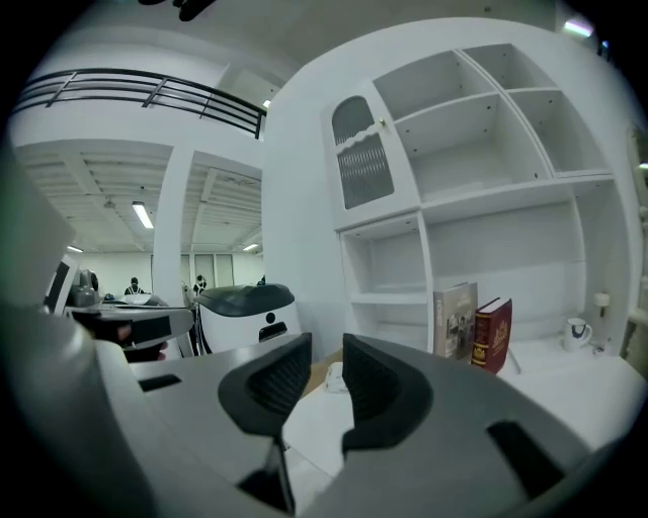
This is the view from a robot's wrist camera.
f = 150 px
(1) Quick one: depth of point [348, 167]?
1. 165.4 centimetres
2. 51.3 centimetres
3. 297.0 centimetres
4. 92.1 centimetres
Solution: 2
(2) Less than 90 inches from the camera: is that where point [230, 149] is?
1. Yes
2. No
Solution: 1
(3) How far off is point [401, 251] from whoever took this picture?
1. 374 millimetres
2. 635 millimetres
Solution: 2
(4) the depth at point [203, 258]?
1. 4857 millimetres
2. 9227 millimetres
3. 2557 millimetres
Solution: 1
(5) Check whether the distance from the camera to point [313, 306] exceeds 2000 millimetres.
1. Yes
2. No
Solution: 2
